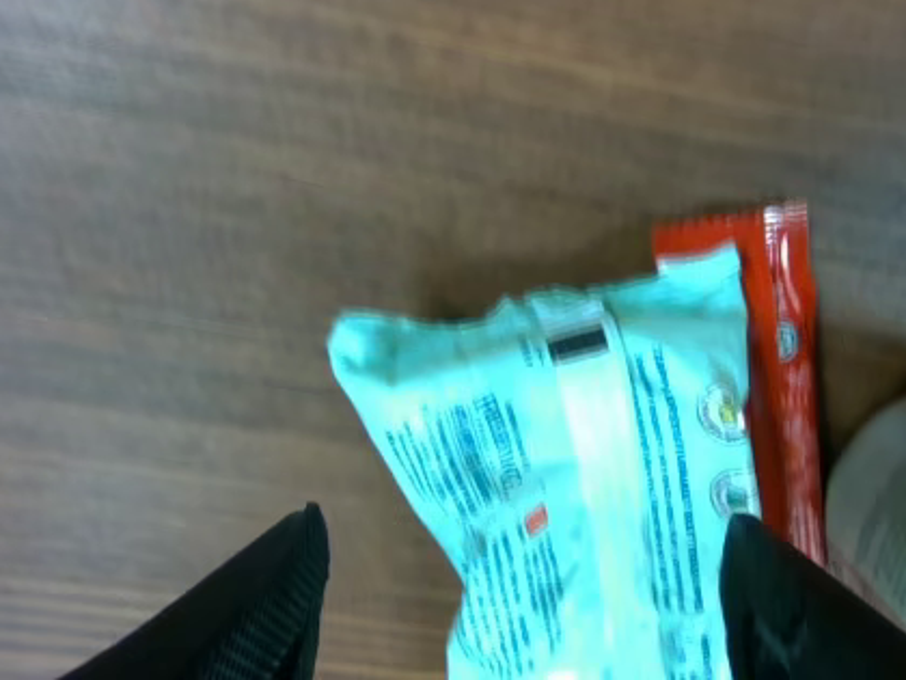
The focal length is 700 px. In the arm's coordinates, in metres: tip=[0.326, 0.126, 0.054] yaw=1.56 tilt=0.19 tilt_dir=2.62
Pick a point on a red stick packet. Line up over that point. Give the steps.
Red stick packet: pixel (769, 234)
Where the gripper would land: (506, 431)
Error right in the picture ≈ 0.057 m
Error up in the picture ≈ 0.032 m
Picture right, in the arm's axes = (cos(yaw), sin(yaw)) = (cos(1.56), sin(1.56)) = (0.011, 1.000)
Picture up, in the arm's axes = (-sin(yaw), cos(yaw)) = (-1.000, 0.011)
Move = error right * picture right + error up * picture up = 0.057 * (0.011, 1.000) + 0.032 * (-1.000, 0.011) = (-0.031, 0.057) m
New position = tip + move = (0.326, 0.126) + (-0.031, 0.057) = (0.295, 0.183) m
Length of the move = sqrt((-0.031)^2 + 0.057^2) = 0.065 m
Lined up before moving (within 0.02 m)? 0.065 >= 0.02, so no
